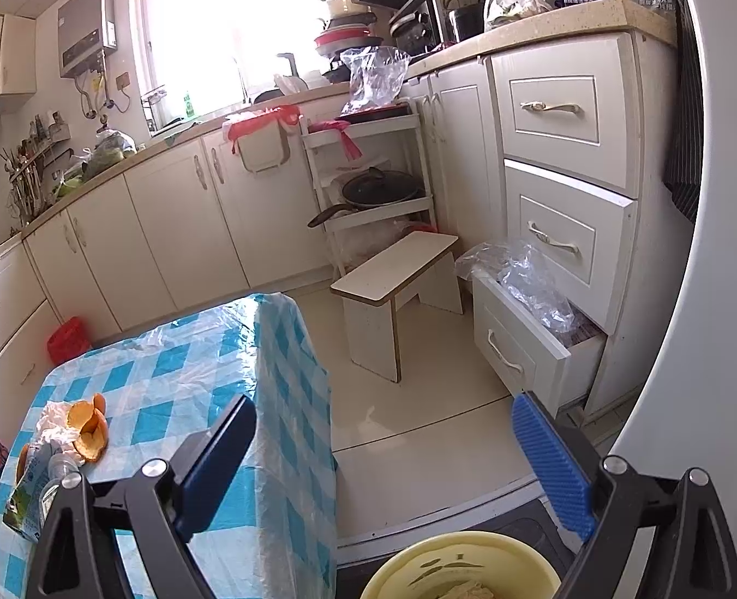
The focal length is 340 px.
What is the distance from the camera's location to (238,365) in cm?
35.7

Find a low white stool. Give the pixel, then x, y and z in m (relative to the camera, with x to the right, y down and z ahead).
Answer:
[395,280], at (0.063, -0.046, 0.795)

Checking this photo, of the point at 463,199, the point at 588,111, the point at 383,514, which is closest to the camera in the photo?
the point at 588,111

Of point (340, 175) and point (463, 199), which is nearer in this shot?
point (463, 199)

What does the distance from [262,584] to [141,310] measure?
151.6 centimetres

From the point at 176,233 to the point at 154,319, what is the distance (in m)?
0.447

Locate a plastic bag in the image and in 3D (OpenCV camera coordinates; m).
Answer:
(533,285), at (0.290, -0.027, 0.543)

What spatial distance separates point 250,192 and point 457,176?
2.502 feet

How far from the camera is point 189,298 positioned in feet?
4.346

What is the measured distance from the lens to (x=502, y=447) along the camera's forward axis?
2.066 feet

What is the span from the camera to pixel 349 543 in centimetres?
52.1

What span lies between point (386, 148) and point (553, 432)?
1.228 meters

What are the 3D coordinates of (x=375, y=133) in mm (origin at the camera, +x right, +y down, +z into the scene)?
(15, -494, 913)

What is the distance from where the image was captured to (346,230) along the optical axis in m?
1.106

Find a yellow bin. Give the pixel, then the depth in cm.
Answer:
(385, 589), 28.0 cm

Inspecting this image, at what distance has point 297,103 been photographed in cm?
104.2

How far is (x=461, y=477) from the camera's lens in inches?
23.54

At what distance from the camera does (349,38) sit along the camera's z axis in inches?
43.78

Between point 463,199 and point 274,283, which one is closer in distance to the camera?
point 463,199

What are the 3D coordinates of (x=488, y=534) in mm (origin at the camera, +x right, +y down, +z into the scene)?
(128, 257, 284)

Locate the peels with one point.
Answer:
[87,427]
